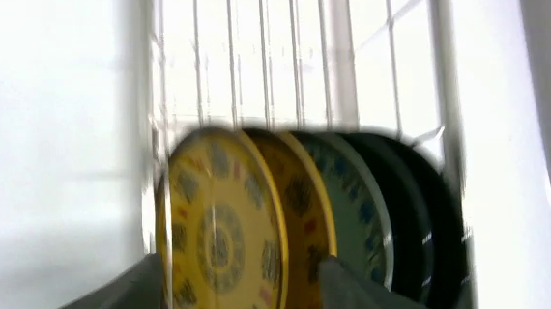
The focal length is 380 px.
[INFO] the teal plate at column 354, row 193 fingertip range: 8.6 cm
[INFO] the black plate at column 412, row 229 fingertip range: 9.6 cm
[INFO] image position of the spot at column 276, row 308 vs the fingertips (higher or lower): lower
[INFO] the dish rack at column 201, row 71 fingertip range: 22.1 cm
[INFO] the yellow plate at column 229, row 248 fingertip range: 7.1 cm
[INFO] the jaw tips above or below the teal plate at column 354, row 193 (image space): below
